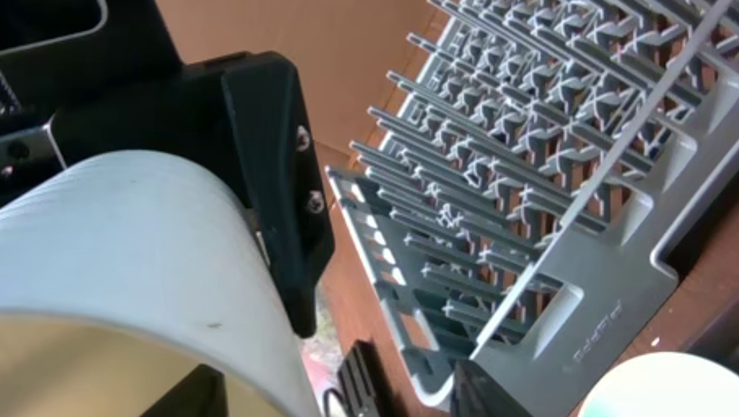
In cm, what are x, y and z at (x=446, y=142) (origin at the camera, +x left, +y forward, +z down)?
(-9.0, 63.5, -7.8)

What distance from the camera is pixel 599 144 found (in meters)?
0.429

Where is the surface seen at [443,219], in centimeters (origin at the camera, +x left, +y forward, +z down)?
(-8.2, 60.1, 1.2)

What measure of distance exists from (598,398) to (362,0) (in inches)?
27.02

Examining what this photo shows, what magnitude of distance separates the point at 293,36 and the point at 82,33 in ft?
2.442

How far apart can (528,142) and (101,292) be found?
1.612 ft

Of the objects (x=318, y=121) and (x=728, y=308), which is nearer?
(x=728, y=308)

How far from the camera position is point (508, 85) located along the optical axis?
565 millimetres

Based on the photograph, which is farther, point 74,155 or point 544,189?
point 544,189

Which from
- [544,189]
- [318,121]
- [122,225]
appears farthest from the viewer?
[318,121]

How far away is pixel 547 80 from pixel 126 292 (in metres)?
0.532

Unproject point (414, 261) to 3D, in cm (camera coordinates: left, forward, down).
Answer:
(-4.8, 58.6, 5.8)

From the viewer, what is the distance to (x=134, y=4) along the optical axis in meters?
0.140

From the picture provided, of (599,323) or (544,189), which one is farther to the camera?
(544,189)

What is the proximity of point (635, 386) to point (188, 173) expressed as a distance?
0.293 metres

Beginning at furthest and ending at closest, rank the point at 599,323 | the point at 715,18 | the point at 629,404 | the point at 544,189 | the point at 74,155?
the point at 544,189 → the point at 599,323 → the point at 629,404 → the point at 715,18 → the point at 74,155

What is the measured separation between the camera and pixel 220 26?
2.681 ft

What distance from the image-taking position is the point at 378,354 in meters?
0.655

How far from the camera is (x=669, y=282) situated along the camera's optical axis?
1.160ft

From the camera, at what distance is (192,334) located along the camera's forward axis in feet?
0.204

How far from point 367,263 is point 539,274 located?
0.763 feet

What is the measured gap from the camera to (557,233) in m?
0.328

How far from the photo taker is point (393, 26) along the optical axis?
849 mm
